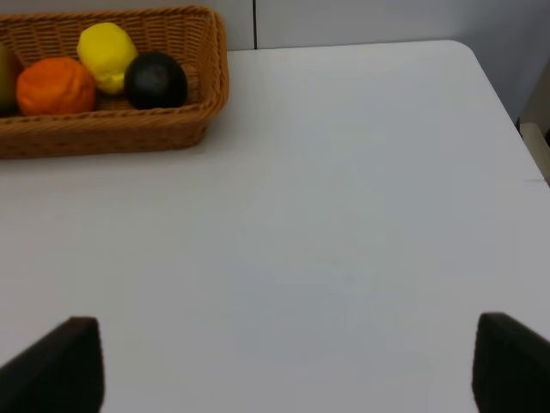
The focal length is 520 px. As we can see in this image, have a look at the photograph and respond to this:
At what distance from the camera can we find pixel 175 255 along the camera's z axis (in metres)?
0.444

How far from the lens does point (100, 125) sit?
0.464 metres

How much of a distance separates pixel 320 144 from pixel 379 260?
6.07 inches

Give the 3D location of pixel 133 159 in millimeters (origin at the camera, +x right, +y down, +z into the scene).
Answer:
(-142, -51, 524)

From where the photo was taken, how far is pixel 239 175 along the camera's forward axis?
1.665 feet

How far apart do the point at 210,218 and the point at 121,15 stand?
27.3 cm

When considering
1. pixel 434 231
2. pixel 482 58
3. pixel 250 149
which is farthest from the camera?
pixel 482 58

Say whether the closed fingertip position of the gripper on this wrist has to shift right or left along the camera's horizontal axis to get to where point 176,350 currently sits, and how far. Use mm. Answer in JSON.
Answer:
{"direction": "left", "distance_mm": 77}

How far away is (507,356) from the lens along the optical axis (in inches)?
4.07

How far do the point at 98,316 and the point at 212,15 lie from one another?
353mm

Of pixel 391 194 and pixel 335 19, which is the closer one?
pixel 391 194

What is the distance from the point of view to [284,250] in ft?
1.464

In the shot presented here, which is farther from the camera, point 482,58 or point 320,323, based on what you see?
point 482,58

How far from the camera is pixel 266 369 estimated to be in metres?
0.375

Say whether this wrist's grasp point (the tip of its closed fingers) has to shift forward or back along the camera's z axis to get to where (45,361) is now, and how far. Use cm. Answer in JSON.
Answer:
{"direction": "back", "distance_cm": 2.5}

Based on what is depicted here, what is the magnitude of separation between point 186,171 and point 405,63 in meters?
0.307

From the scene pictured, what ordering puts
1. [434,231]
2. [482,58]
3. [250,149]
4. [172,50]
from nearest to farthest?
[434,231] < [250,149] < [172,50] < [482,58]

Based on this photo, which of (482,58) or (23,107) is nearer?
(23,107)

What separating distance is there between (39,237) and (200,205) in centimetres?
14.2

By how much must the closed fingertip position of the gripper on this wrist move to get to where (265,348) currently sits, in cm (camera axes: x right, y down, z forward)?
(-1.1, 7.2, 26.6)

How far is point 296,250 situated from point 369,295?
0.237ft

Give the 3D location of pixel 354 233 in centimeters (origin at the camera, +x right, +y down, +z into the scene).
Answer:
(7.1, 2.1, 45.8)

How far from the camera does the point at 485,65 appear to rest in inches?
27.77

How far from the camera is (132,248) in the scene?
0.449 meters

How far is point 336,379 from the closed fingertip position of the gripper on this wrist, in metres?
0.269

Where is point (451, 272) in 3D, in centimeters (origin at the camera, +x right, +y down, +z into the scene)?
(14.6, 5.1, 43.0)

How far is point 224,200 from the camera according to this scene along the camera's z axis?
48.7cm
